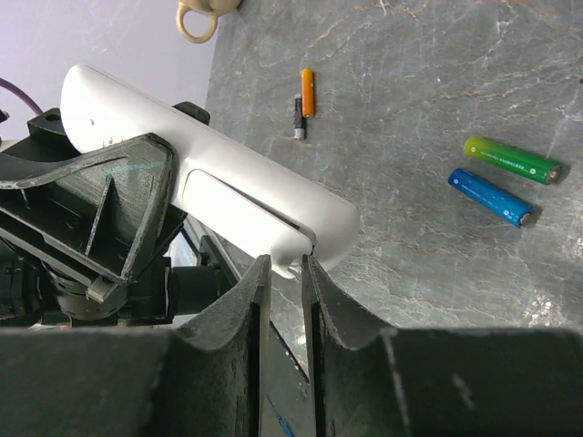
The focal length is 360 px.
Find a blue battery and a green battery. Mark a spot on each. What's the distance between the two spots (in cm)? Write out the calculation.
Blue battery: at (511, 208), depth: about 16.0 cm
Green battery: at (539, 168), depth: about 15.0 cm
Gap in the image plane: about 1.8 cm
Depth gap = 16.0 - 15.0 = 1.0 cm
Straight-line distance = sqrt(gap in the image plane^2 + depth gap^2) = sqrt(1.8^2 + 1.0^2) = 2.1 cm
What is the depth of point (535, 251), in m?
0.159
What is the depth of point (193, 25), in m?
0.588
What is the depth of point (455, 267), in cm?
19.3
